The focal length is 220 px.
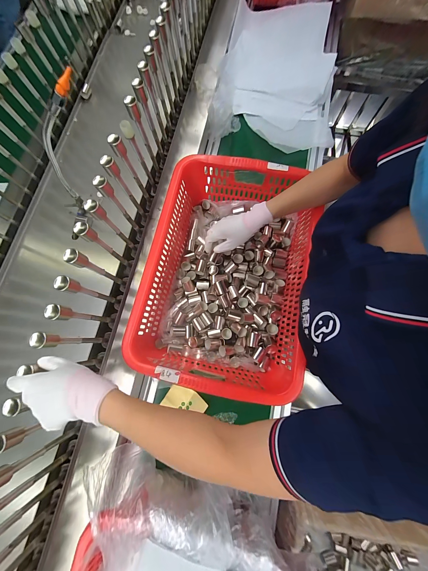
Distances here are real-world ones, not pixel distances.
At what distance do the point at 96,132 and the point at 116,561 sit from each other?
3.962 ft

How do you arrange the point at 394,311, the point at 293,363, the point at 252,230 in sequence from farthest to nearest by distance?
the point at 252,230 → the point at 293,363 → the point at 394,311

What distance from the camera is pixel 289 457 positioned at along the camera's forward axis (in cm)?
21.1

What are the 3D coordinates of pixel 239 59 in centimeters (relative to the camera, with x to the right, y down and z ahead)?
(9.3, -81.4, 79.2)

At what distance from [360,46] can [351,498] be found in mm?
1402

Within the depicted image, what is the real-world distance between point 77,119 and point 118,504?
1057mm

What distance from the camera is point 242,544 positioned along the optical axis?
36.7 cm

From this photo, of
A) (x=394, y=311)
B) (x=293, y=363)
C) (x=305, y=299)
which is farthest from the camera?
(x=293, y=363)

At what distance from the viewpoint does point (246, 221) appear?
1.623 ft

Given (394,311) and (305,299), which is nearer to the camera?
(394,311)

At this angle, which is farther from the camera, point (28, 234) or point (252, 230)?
point (28, 234)

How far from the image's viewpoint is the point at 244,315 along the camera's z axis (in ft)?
1.766

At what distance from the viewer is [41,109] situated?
640mm

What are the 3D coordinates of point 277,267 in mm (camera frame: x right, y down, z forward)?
(174, -48, 596)

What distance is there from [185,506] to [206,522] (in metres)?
0.044

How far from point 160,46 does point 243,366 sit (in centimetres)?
80.6

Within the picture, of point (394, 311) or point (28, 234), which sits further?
point (28, 234)

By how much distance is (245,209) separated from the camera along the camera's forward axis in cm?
63.8

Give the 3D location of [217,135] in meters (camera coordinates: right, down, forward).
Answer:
(0.011, -0.507, 0.741)

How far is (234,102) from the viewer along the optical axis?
0.775 m

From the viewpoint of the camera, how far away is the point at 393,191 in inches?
7.79

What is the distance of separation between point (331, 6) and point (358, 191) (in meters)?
1.098

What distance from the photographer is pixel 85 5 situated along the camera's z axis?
83.8cm
